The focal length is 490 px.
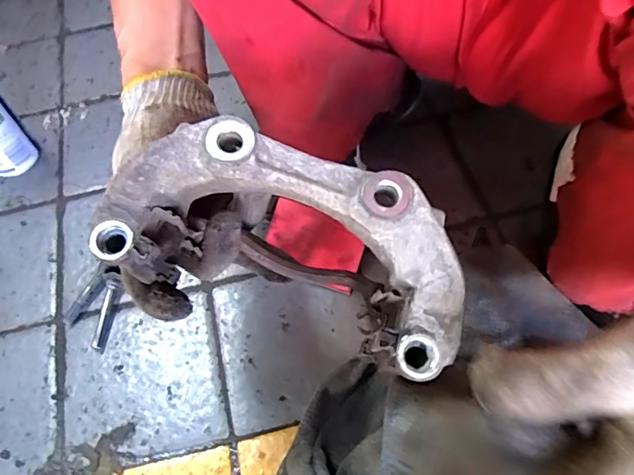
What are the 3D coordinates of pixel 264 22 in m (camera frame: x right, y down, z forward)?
(-0.033, -0.136, 0.308)

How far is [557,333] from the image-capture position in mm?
389

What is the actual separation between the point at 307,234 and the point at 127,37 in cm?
24.4

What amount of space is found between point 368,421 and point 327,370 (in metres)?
0.061

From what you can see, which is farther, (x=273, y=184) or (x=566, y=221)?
(x=566, y=221)

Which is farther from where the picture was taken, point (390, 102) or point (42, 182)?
point (42, 182)

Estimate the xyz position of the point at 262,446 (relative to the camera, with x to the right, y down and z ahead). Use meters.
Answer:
(-0.048, 0.183, 0.427)

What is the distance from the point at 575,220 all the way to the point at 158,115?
31.5cm

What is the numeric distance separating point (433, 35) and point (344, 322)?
0.269m

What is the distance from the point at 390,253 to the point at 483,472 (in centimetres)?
10.1

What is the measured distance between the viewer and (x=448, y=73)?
501mm

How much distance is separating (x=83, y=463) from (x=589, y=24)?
498 millimetres

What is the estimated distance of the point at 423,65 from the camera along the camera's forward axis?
0.483 meters

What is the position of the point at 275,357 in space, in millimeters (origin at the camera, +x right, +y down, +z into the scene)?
(-40, 115, 466)

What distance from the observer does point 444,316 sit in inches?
9.40

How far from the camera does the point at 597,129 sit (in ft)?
1.303

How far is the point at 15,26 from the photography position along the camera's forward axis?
2.376ft

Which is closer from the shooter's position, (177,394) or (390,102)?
(177,394)

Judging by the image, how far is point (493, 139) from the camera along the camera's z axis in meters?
0.599

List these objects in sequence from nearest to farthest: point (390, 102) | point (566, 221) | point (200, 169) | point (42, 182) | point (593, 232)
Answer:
point (200, 169), point (593, 232), point (566, 221), point (390, 102), point (42, 182)

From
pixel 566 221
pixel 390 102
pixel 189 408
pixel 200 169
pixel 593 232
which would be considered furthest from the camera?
pixel 390 102

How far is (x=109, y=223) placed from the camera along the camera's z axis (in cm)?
24.5

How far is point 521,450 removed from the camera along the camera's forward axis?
21.3 cm
